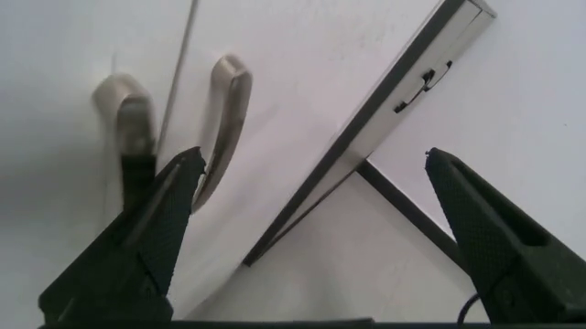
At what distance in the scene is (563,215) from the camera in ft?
2.40
